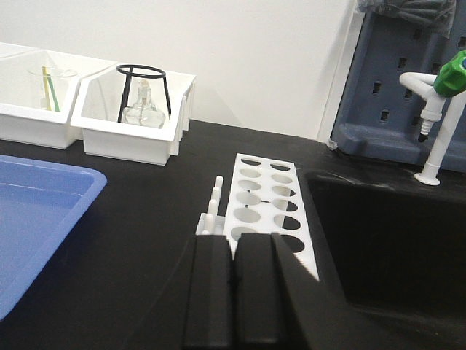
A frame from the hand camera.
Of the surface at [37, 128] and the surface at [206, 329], the surface at [206, 329] is higher.
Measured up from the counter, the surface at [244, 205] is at 96 mm.
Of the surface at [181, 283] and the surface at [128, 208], the surface at [128, 208] is lower.
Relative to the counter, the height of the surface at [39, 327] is 0 mm.
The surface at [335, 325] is 201 mm above the counter.
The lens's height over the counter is 255 mm.
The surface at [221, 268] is 192 mm above the counter.
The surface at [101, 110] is 55 mm above the counter.
